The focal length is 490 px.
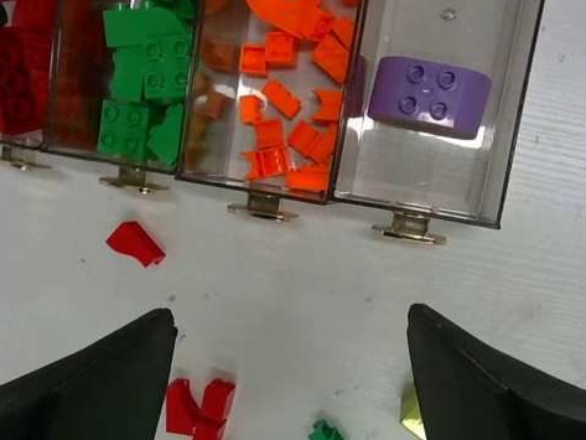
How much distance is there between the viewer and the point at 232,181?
0.286 metres

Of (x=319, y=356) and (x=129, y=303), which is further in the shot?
(x=129, y=303)

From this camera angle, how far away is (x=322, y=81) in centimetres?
29.3

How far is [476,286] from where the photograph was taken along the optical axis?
279 mm

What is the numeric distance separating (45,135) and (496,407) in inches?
10.54

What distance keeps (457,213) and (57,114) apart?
9.14 inches

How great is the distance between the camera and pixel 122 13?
282 mm

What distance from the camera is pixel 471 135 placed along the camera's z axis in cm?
26.8

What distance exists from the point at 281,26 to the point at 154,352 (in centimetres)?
20.7

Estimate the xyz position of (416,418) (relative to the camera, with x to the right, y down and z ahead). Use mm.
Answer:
(68, 109, 261)

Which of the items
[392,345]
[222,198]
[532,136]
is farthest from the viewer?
[222,198]

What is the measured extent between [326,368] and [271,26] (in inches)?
8.25

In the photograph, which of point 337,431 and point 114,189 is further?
point 114,189

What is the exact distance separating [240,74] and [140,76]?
58 mm

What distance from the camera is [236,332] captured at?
0.315 m

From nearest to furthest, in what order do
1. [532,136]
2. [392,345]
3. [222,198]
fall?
[532,136] < [392,345] < [222,198]

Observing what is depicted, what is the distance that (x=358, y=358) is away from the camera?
0.974 ft

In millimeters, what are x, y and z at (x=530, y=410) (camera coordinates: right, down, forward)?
(34, 28, 68)

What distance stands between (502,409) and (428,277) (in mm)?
216

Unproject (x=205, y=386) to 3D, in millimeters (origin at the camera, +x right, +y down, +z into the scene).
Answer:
(-59, 111, 322)

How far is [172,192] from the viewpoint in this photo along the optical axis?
0.321 m

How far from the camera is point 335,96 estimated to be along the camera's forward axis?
0.277 m
